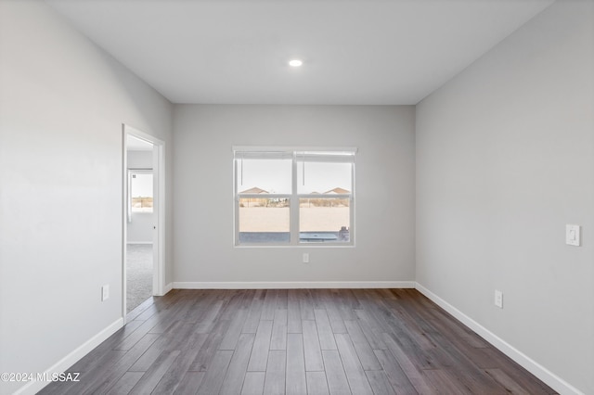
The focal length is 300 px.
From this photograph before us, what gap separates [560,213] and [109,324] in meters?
3.74

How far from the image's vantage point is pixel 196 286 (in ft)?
13.9

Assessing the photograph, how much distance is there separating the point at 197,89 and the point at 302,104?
140 centimetres

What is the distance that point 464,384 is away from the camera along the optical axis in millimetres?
2094

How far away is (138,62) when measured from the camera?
2967 mm

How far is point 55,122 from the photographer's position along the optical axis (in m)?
2.17

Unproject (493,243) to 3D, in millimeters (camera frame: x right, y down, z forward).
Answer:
(1752, 410, 2705)

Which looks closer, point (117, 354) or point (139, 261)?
point (117, 354)

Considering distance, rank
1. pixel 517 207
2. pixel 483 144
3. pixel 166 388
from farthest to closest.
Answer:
1. pixel 483 144
2. pixel 517 207
3. pixel 166 388

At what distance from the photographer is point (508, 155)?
2527 mm

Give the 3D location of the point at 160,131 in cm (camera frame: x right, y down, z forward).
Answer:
(-173, -84, 384)

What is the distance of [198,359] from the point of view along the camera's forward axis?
242 centimetres

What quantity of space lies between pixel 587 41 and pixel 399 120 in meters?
2.50

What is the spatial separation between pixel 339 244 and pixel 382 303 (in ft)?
3.44

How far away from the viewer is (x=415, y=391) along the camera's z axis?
2016 millimetres

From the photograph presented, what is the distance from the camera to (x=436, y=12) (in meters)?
2.17

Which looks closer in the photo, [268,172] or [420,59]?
[420,59]

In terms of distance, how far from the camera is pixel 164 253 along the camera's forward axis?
13.1ft

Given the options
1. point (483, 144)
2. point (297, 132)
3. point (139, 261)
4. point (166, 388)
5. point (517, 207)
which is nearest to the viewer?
point (166, 388)

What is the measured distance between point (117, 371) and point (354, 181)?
3.39 meters

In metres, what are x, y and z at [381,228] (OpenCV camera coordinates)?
(1.21, 0.44, 4.32)

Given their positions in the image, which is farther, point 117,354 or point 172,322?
point 172,322

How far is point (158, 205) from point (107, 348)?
180 centimetres
